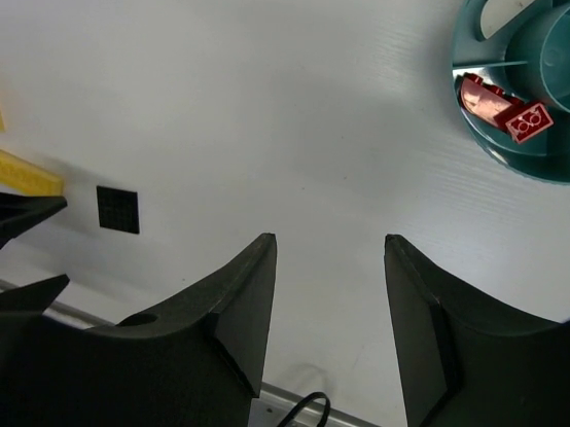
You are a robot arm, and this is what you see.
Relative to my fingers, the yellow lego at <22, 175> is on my left.
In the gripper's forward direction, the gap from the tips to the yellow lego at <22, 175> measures 21 cm.
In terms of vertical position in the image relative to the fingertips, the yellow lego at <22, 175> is further up.
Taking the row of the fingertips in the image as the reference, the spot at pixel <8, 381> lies below it.
